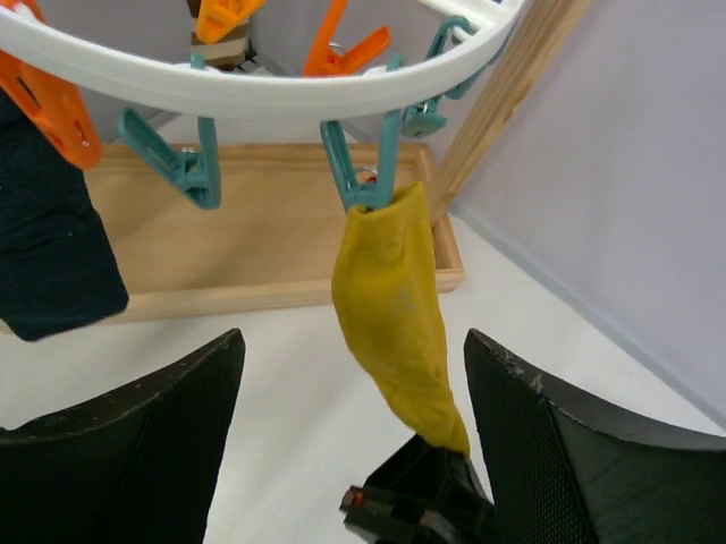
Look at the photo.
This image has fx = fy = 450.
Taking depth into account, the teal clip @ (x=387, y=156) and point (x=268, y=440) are 17.3 inches apart.
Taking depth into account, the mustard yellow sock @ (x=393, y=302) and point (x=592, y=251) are 21.4 inches apart.
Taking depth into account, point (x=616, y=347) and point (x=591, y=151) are 12.6 inches apart.
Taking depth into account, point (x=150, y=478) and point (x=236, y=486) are 18.3 inches apart.
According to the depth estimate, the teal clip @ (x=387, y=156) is 6.6 inches from the camera.
